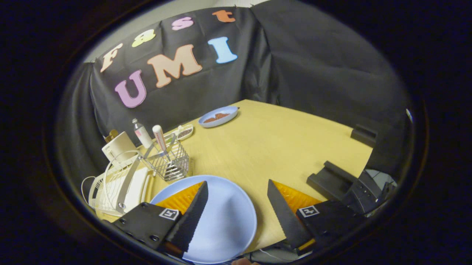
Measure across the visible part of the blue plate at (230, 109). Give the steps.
Real size: about 20.2 cm
Opposite edges: (199, 123), (237, 110)
Size in the image = sqrt((237 - 199)^2 + (123 - 110)^2) = 40 px
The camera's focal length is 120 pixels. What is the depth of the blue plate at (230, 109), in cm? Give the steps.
Distance = focal length * real size / size in the image = 120 * 20.2 / 40 = 60.6 cm
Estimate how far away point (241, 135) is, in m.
0.385
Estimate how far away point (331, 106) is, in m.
0.614
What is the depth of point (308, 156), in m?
0.227
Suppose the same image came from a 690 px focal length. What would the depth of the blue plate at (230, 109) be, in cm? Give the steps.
Distance = focal length * real size / size in the image = 690 * 20.2 / 40 = 348.4 cm
